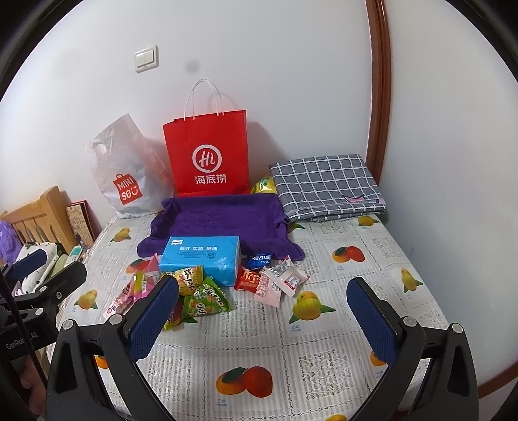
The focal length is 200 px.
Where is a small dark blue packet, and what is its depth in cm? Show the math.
Position in the image: (258, 262)
Edge pixels: (244, 267), (271, 257)
Size in the image = √((271 - 244)² + (267 - 257)²) = 29 px
Real size ≈ 5.9 cm
Depth = focal length × real size / size in the image = 200 × 5.9 / 29 = 40.7 cm
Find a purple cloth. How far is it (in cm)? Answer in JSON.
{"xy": [256, 218], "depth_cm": 54.2}
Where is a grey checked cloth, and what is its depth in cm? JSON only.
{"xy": [317, 189], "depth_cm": 58.4}
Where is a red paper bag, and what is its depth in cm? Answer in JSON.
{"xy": [207, 148], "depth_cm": 50.0}
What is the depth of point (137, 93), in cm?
47.2
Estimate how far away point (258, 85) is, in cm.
52.2
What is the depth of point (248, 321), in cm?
30.7
